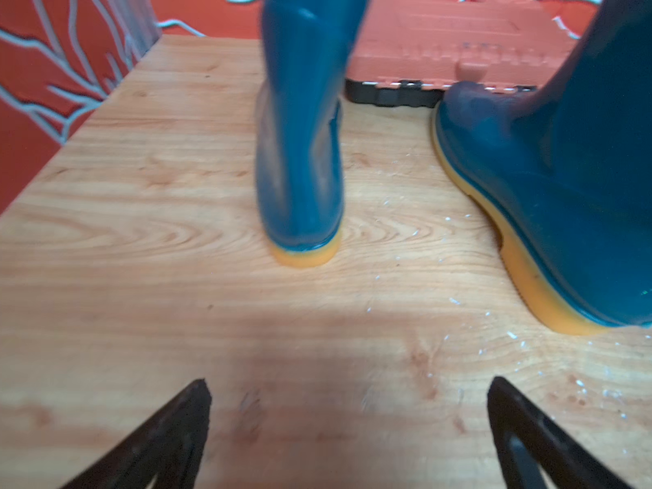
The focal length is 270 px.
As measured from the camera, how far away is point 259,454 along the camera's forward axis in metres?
0.146

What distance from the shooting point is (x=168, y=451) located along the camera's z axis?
3.21 inches

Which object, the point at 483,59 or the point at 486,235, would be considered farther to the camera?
the point at 483,59

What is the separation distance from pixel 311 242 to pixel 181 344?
9.9 centimetres

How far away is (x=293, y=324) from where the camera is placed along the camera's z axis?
18.1cm

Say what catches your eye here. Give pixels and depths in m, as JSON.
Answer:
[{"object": "orange case", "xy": [458, 45], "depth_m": 0.274}]

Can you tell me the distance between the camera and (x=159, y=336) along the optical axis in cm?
18.1

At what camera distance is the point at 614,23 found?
0.385 feet

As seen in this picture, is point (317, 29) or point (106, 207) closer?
point (317, 29)

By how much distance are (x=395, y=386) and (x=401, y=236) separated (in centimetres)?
10.2

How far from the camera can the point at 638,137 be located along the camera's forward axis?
116 mm

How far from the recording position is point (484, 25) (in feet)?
0.991

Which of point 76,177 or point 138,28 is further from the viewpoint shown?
point 138,28

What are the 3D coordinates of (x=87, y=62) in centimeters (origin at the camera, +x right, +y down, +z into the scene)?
(-28.3, -20.3, 34.3)

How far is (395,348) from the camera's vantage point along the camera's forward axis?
0.561 ft

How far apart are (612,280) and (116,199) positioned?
0.345 meters

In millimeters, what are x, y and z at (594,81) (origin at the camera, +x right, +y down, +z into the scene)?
(139, -79, 130)

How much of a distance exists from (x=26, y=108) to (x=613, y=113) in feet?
1.576
